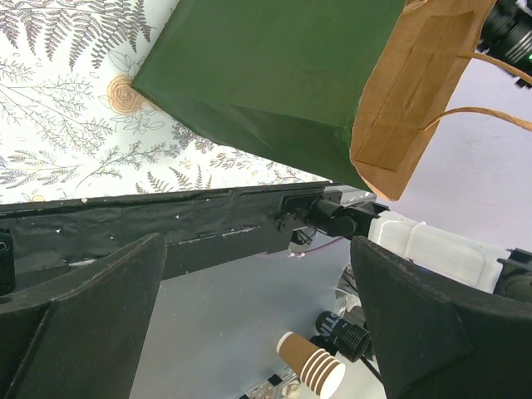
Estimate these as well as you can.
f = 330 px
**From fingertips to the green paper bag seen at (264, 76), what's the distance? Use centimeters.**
12.5 centimetres

